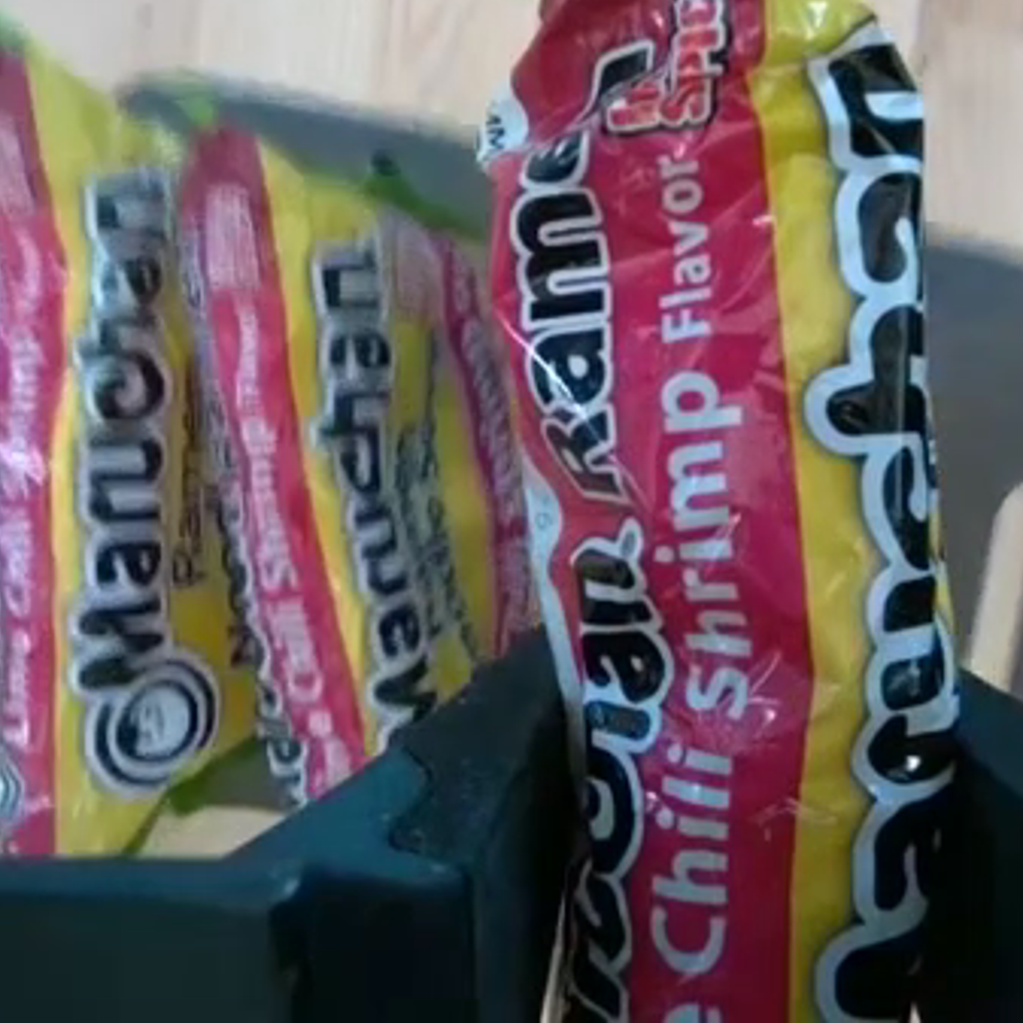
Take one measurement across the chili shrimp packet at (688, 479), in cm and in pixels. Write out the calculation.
True size ~ 3.0 cm
Edges: (526, 489), (932, 464)
Size in pixels = sqrt((932 - 526)**2 + (489 - 464)**2) = 407 px
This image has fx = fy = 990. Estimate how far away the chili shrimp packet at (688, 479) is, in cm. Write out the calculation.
Depth = focal length * true size / size in pixels = 990 * 3.0 / 407 = 7.3 cm
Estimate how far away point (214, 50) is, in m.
0.258
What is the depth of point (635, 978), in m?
0.075
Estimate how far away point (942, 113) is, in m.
0.272
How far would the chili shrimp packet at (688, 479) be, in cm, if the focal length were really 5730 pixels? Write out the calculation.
Depth = focal length * true size / size in pixels = 5730 * 3.0 / 407 = 42.2 cm
